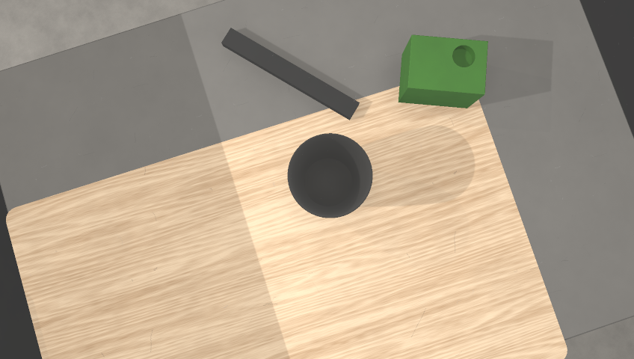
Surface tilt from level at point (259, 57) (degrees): 0 deg
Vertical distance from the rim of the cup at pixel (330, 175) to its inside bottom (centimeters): 8 centimeters
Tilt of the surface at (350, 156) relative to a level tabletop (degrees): 79 deg
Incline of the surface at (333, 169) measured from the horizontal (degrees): 0 deg
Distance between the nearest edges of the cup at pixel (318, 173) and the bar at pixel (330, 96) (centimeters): 5 centimeters
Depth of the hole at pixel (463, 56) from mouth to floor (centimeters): 1 centimeter
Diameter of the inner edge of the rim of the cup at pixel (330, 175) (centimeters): 8 centimeters
